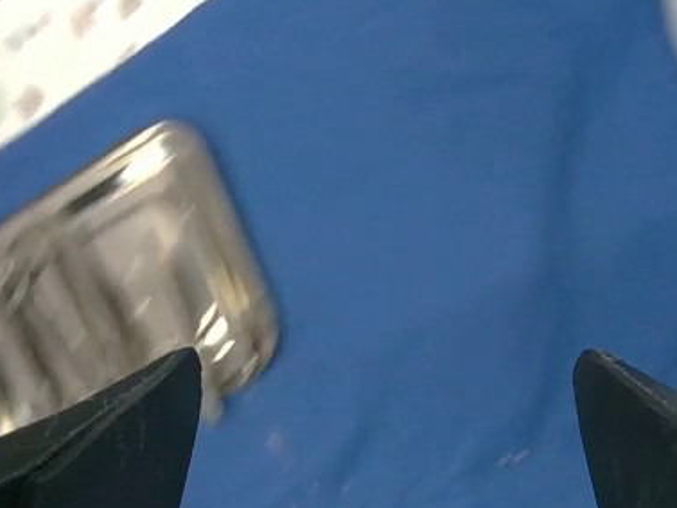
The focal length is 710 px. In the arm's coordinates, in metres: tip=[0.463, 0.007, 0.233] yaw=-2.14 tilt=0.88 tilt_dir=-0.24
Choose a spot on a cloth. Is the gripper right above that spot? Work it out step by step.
Cloth: at (487, 110)
Where the gripper would land: (547, 293)
Gap right in the image ≈ -0.030 m
Gap up in the image ≈ 0.091 m
Image right, in the arm's axes = (cos(yaw), sin(yaw)) = (cos(-2.14), sin(-2.14)) = (-0.539, -0.842)
Image up, in the arm's axes = (-sin(yaw), cos(yaw)) = (0.842, -0.539)
Move = gap right · image right + gap up · image up = -0.030 · (-0.539, -0.842) + 0.091 · (0.842, -0.539) = (0.093, -0.024) m
New position = tip + move = (0.463, 0.007) + (0.093, -0.024) = (0.556, -0.017) m
Length of the move = √(0.093² + (-0.024)²) = 0.096 m
Lined up (within 0.02 m)? 0.096 ≥ 0.02, so no
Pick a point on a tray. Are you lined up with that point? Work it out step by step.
Tray: at (254, 298)
Where the gripper would land: (547, 293)
Gap right in the image ≈ -0.167 m
Gap up in the image ≈ -0.008 m
Image right, in the arm's axes = (cos(yaw), sin(yaw)) = (cos(-2.14), sin(-2.14)) = (-0.539, -0.842)
Image up, in the arm's axes = (-sin(yaw), cos(yaw)) = (0.842, -0.539)
Move = gap right · image right + gap up · image up = -0.167 · (-0.539, -0.842) + (-0.008) · (0.842, -0.539) = (0.083, 0.145) m
New position = tip + move = (0.463, 0.007) + (0.083, 0.145) = (0.546, 0.152) m
Length of the move = √(0.083² + 0.145²) = 0.167 m
Lined up (within 0.02 m)? 0.167 ≥ 0.02, so no
